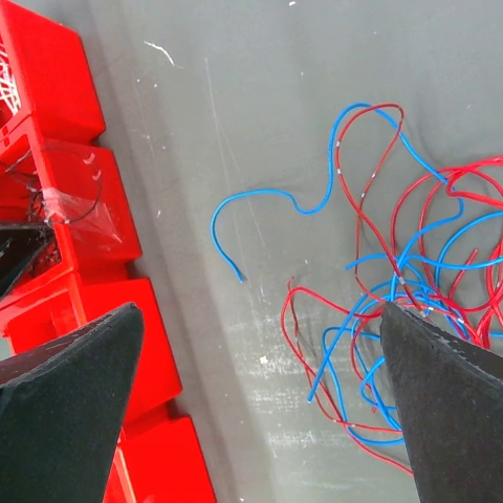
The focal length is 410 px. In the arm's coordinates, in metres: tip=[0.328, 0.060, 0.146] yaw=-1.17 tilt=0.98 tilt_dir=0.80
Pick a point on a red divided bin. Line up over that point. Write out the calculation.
Red divided bin: at (48, 67)
Spot straight below the gripper: (366, 286)
Offset right in the image: about -0.247 m
Offset up in the image: about 0.172 m
Image right, in the arm's axes = (cos(yaw), sin(yaw)) = (cos(-1.17), sin(-1.17)) = (0.390, -0.921)
Image up, in the arm's axes = (-sin(yaw), cos(yaw)) = (0.921, 0.390)
Move = offset right * image right + offset up * image up = -0.247 * (0.390, -0.921) + 0.172 * (0.921, 0.390) = (0.062, 0.295) m
New position = tip + move = (0.328, 0.060) + (0.062, 0.295) = (0.390, 0.355) m
Distance to move = sqrt(0.062^2 + 0.295^2) = 0.301 m
Lined up before the move (within 0.02 m)? 0.301 >= 0.02, so no
